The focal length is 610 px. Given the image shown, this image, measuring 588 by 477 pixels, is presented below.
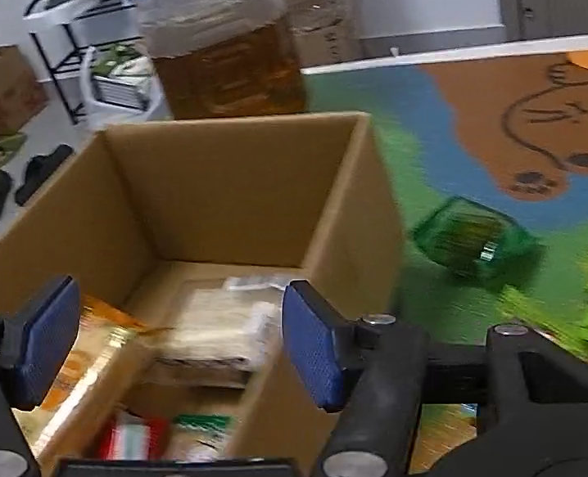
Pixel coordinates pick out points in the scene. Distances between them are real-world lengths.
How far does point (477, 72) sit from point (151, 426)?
352mm

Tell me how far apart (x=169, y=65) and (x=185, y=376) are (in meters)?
0.232

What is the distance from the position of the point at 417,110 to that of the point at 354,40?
4.519 ft

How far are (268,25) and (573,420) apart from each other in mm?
375

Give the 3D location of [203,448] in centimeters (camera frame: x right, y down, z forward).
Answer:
(-3.2, 8.3, 22.9)

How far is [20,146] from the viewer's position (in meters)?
2.174

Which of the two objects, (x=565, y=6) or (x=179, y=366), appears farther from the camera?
(x=565, y=6)

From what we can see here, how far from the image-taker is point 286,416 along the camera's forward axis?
17.5 cm

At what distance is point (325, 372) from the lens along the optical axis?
0.100 metres

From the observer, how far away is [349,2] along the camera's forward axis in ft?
5.296

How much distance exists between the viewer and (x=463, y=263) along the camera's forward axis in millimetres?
290

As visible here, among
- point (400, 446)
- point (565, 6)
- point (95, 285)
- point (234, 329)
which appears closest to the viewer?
point (400, 446)

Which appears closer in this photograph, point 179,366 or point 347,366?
point 347,366

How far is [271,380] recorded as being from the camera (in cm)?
16.7

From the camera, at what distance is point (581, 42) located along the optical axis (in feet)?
1.463

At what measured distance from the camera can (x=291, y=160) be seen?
0.283 metres

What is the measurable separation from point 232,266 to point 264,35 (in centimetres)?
16.5

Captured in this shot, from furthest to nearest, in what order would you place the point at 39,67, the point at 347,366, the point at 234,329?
the point at 39,67 > the point at 234,329 > the point at 347,366

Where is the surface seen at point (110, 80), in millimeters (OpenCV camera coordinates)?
(-536, -464, 1708)

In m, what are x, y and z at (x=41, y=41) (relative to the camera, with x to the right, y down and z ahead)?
(-0.968, -0.756, 2.135)

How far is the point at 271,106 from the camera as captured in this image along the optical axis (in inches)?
17.18

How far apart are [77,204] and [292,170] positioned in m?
0.111

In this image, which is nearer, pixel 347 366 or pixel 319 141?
pixel 347 366
